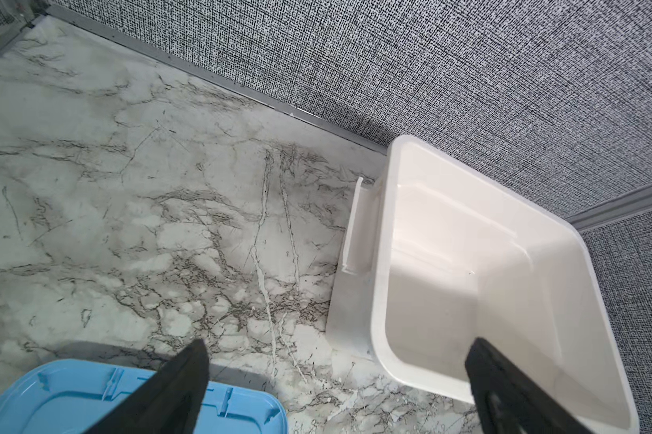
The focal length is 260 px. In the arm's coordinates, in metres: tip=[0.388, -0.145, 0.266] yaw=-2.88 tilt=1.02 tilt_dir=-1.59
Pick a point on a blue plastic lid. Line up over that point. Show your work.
Blue plastic lid: pixel (66, 393)
Spot straight below the gripper: (240, 357)
Offset right in the image ≈ -0.145 m
Offset up in the image ≈ -0.025 m
Image right, in the arm's axes = (cos(yaw), sin(yaw)) = (cos(-2.88), sin(-2.88)) = (-0.966, -0.259)
Image up, in the arm's axes = (-sin(yaw), cos(yaw)) = (0.259, -0.966)
Move = offset right × image right + offset up × image up = -0.145 × (-0.966, -0.259) + (-0.025) × (0.259, -0.966) = (0.134, 0.062) m
Goal = tip + move = (0.388, -0.145) + (0.134, 0.062) = (0.522, -0.083) m
Length of the move = √(0.134² + 0.062²) = 0.148 m
Lined up to begin with (within 0.02 m)? 0.148 ≥ 0.02, so no
